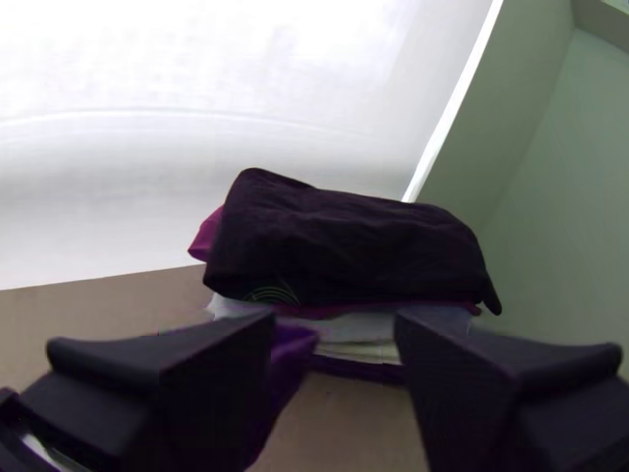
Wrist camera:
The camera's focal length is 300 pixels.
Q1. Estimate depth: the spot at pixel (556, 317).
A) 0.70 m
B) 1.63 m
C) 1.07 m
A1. C

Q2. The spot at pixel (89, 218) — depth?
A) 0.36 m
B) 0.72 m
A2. A

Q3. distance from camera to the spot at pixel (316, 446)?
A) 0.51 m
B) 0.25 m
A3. B

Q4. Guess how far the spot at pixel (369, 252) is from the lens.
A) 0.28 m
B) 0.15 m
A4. A

